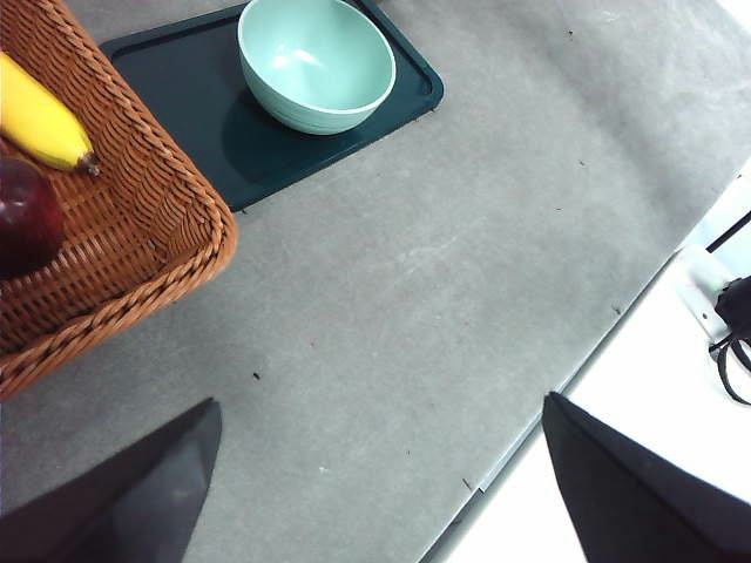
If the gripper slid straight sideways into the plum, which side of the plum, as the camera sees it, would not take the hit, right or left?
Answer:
Left
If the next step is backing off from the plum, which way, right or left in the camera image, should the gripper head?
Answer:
Right
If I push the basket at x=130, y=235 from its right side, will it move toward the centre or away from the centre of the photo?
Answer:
Away from the centre
